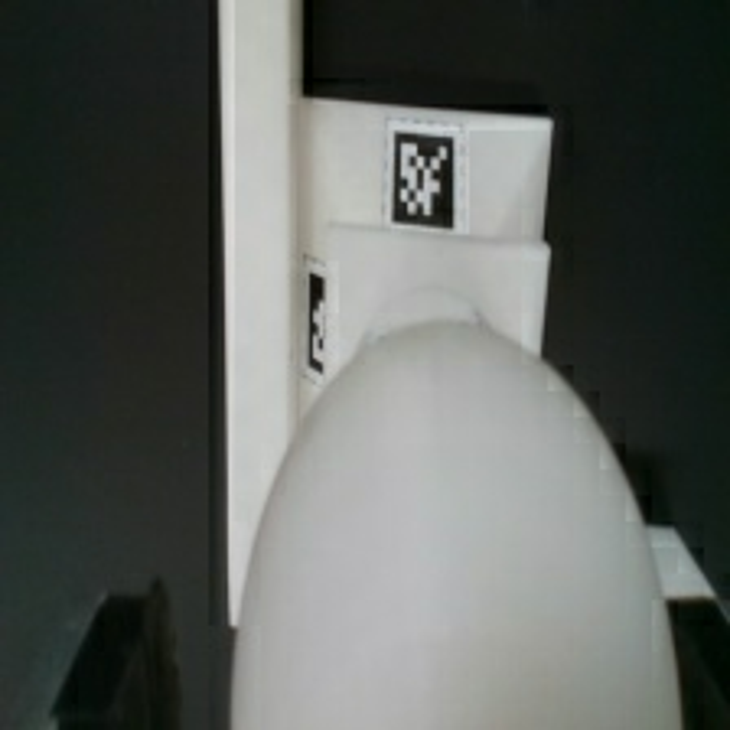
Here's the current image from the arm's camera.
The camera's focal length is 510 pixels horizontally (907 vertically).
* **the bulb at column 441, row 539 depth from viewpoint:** 5.8 cm
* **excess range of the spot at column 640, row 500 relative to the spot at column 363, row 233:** 7.9 cm
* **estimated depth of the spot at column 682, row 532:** 20.8 cm
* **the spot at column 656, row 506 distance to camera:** 20.6 cm
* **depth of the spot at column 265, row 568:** 6.9 cm
